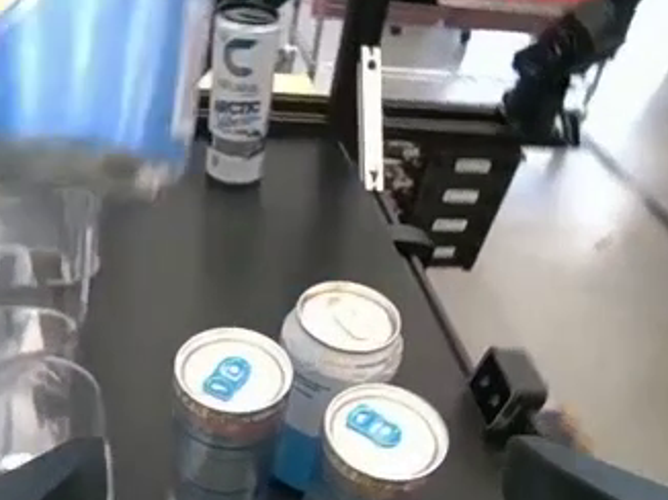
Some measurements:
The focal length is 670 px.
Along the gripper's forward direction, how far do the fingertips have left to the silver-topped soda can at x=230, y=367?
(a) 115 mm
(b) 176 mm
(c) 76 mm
b
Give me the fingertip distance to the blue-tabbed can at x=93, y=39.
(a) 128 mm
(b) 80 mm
b
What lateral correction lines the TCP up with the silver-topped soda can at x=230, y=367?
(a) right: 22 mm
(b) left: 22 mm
b
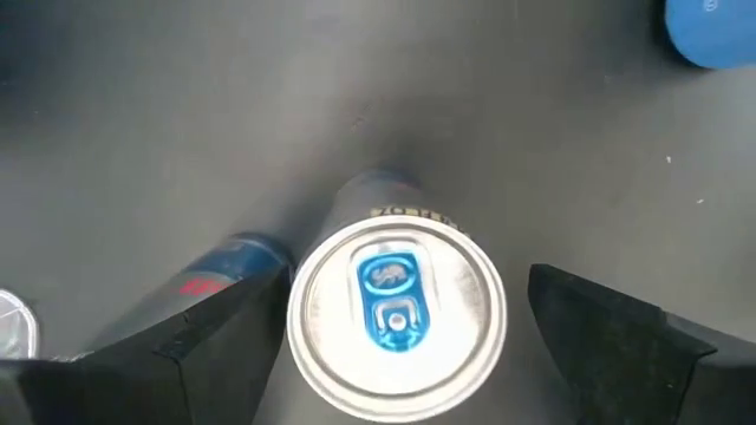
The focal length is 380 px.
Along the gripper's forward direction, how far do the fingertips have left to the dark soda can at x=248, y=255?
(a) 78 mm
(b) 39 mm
a
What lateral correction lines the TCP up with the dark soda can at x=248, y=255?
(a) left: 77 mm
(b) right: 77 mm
a
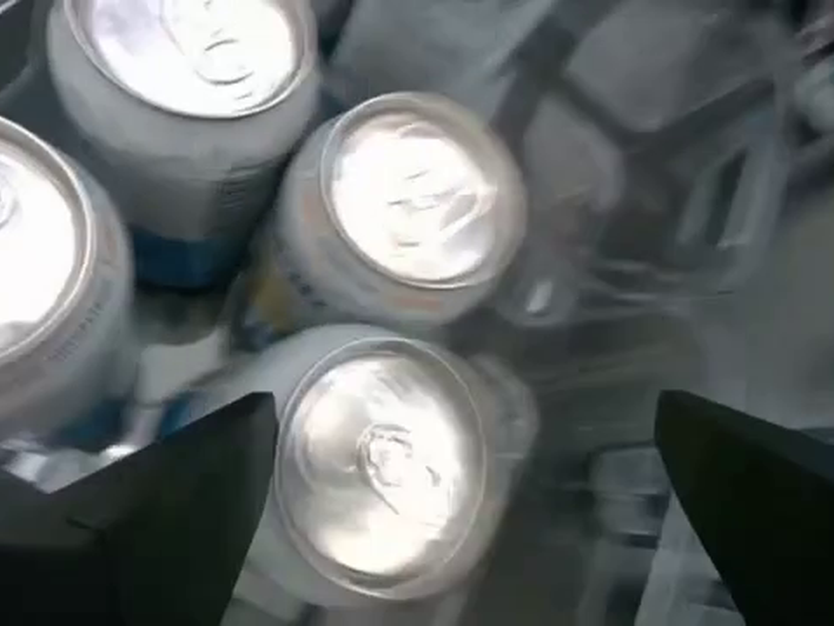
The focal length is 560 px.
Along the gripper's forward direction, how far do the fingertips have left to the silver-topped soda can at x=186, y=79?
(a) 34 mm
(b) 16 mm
a
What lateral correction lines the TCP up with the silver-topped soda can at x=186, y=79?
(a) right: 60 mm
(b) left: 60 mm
b
